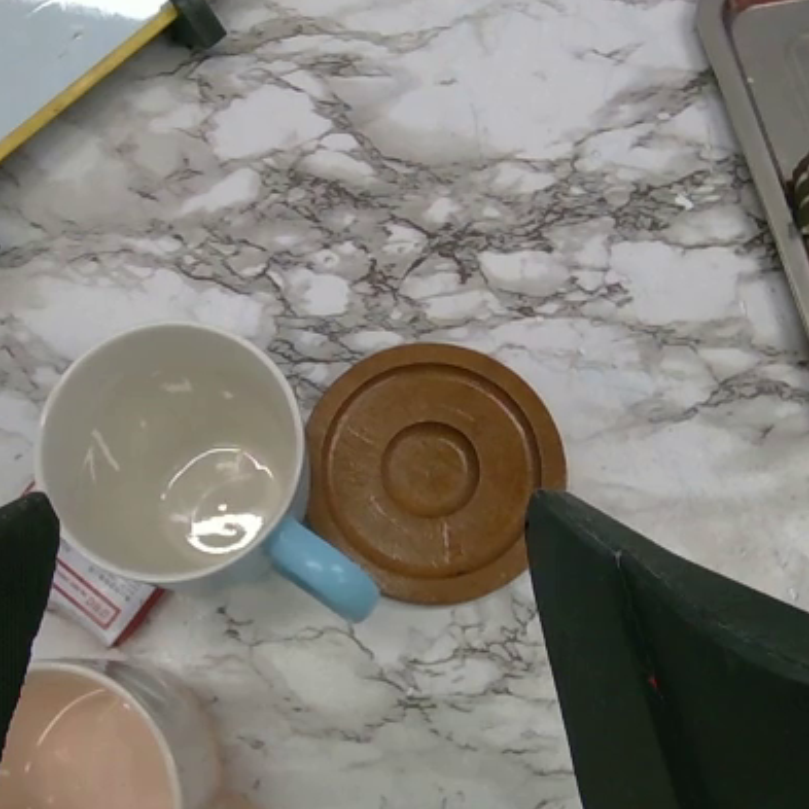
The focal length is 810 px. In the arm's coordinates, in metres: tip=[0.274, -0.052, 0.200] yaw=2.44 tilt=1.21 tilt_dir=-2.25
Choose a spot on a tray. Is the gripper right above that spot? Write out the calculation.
Tray: pixel (805, 33)
Where the gripper would land: (325, 578)
Error right in the image ≈ 0.233 m
Error up in the image ≈ 0.271 m
Image right, in the arm's axes = (cos(yaw), sin(yaw)) = (cos(2.44), sin(2.44)) = (-0.764, 0.645)
Image up, in the arm's axes = (-sin(yaw), cos(yaw)) = (-0.645, -0.764)
Move = error right * image right + error up * image up = 0.233 * (-0.764, 0.645) + 0.271 * (-0.645, -0.764) = (-0.353, -0.057) m
Target = tip + move = (0.274, -0.052) + (-0.353, -0.057) = (-0.079, -0.109) m
Distance to move = sqrt((-0.353)^2 + (-0.057)^2) = 0.358 m
Lined up (within 0.02 m)? 0.358 >= 0.02, so no
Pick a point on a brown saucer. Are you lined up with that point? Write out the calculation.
Brown saucer: pixel (435, 445)
Where the gripper would land: (325, 578)
Error right in the image ≈ 0.041 m
Error up in the image ≈ 0.065 m
Image right, in the arm's axes = (cos(yaw), sin(yaw)) = (cos(2.44), sin(2.44)) = (-0.764, 0.645)
Image up, in the arm's axes = (-sin(yaw), cos(yaw)) = (-0.645, -0.764)
Move = error right * image right + error up * image up = 0.041 * (-0.764, 0.645) + 0.065 * (-0.645, -0.764) = (-0.073, -0.023) m
Target = tip + move = (0.274, -0.052) + (-0.073, -0.023) = (0.201, -0.075) m
Distance to move = sqrt((-0.073)^2 + (-0.023)^2) = 0.077 m
Lined up (within 0.02 m)? 0.077 >= 0.02, so no
